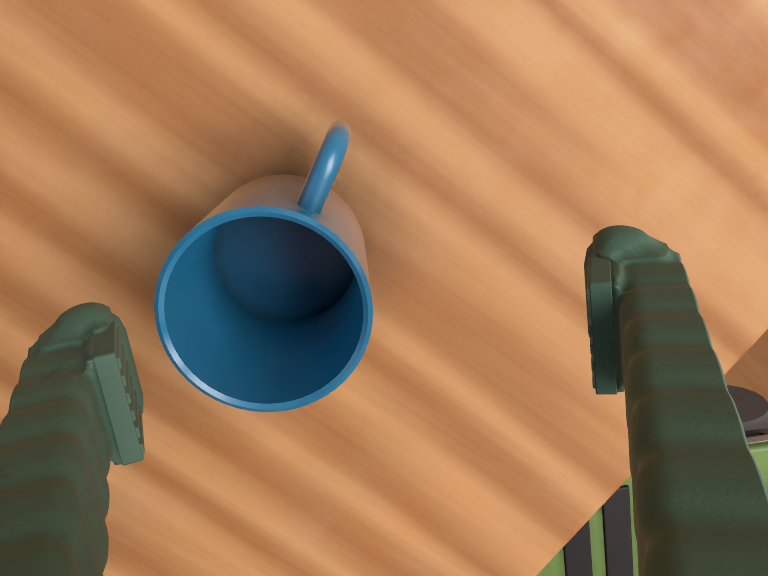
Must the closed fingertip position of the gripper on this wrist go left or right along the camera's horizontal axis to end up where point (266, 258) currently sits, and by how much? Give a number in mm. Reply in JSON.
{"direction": "left", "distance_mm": 56}

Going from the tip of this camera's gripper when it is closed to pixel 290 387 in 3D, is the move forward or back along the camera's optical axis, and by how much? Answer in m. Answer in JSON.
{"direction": "forward", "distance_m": 0.095}

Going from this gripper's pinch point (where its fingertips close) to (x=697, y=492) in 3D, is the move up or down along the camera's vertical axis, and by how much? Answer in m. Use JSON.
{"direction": "down", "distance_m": 0.017}

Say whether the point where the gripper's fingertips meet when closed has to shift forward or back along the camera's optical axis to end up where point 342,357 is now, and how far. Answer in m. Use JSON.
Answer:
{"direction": "forward", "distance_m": 0.091}

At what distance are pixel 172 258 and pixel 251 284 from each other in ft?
0.360

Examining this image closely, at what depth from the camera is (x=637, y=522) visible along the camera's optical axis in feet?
0.356

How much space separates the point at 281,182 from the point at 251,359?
0.087 metres

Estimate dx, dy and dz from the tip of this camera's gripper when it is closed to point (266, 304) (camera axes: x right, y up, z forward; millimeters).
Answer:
(-57, 2, 173)

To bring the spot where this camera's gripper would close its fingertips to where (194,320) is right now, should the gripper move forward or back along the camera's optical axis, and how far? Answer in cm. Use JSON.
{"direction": "forward", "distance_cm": 10.7}

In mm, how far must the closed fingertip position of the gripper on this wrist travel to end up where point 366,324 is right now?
72

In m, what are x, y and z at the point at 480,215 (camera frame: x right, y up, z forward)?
(0.053, 0.040, 0.402)

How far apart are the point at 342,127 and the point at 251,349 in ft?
0.401

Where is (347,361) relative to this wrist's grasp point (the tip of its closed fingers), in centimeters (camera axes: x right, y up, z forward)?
(-0.8, -2.0, 8.0)

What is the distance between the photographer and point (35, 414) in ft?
0.537

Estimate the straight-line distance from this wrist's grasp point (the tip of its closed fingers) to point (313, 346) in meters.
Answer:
0.137

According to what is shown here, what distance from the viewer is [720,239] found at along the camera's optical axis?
0.411m

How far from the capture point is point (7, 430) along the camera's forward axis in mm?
158

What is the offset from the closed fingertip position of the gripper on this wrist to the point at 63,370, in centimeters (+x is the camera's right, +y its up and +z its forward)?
(-7.6, -1.0, -4.2)

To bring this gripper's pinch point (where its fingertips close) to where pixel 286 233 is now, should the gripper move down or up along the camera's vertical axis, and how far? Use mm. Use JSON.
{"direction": "up", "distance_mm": 41}

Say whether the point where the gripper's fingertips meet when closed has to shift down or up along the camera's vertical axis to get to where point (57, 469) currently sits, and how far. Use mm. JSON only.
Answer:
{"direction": "down", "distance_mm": 23}
